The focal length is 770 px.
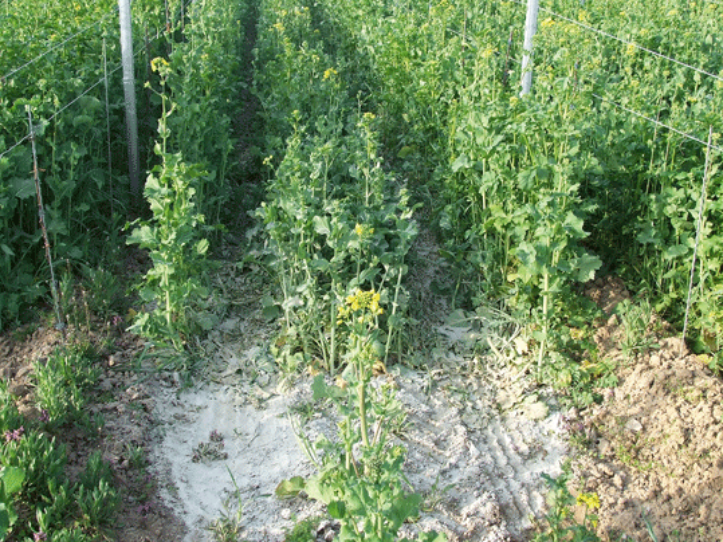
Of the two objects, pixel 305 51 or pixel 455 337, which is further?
pixel 305 51

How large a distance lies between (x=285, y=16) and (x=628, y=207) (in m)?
8.36

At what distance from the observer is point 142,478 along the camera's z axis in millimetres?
3759

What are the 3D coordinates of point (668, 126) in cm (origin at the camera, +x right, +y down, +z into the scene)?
(191, -90, 472)

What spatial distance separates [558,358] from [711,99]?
2485 mm

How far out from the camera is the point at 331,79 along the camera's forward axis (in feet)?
26.4

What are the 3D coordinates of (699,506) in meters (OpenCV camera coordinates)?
(1.59, 1.10, 3.60)

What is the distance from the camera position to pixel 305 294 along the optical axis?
4.70 m

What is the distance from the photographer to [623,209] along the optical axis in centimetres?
544

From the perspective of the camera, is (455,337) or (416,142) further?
(416,142)

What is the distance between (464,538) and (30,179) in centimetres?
345

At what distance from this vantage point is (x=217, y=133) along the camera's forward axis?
7030 mm

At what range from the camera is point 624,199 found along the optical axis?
535 centimetres

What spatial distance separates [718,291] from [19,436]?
375 centimetres

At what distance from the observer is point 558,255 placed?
4.69 metres

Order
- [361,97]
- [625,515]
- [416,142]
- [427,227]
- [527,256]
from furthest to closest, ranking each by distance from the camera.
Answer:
[361,97] → [416,142] → [427,227] → [527,256] → [625,515]

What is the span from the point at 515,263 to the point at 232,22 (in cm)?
759

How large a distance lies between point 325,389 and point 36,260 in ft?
8.98

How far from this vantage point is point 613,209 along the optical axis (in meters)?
5.51

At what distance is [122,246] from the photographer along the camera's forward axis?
614 cm

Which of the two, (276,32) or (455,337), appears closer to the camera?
(455,337)

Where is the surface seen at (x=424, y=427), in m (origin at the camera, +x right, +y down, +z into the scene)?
(0.35, 0.87, 4.30)

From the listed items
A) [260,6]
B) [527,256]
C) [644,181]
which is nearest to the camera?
[527,256]
